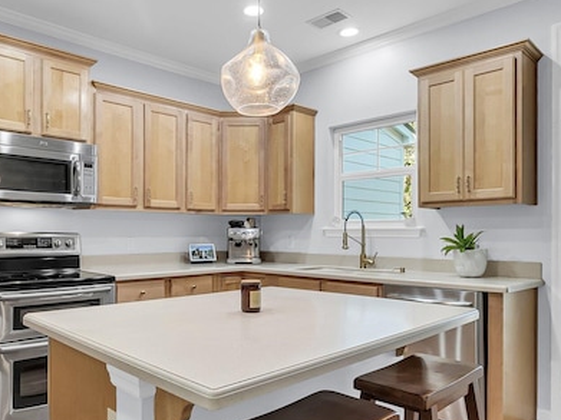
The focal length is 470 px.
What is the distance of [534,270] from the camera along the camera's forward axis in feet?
10.7

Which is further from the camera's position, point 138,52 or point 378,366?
point 138,52

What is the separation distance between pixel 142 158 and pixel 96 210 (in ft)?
1.86

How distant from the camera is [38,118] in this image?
306cm

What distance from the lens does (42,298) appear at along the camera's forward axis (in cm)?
273

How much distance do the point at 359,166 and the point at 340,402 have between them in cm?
319

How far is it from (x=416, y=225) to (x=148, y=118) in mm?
2325

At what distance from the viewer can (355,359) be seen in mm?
1292

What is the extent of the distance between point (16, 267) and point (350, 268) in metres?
2.68

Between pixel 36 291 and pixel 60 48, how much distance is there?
6.63 ft

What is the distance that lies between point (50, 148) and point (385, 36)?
275cm

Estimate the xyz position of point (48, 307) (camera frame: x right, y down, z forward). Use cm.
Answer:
(-145, 61, 277)

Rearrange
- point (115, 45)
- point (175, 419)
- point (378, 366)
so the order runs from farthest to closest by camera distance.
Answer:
point (115, 45), point (378, 366), point (175, 419)

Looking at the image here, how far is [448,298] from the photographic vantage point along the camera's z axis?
297 centimetres

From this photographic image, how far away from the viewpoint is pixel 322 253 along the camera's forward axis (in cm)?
445

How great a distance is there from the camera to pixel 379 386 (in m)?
1.56

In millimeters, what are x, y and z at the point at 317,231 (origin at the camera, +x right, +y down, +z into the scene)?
(336, 208, 4500)

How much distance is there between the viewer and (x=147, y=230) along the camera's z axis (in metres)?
4.12

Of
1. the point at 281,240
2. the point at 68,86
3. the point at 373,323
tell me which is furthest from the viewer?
the point at 281,240

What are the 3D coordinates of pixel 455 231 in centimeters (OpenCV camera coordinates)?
(124, 16, 359)

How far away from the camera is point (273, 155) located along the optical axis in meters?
4.44

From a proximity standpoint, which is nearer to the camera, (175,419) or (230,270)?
(175,419)

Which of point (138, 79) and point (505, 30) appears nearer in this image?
point (505, 30)
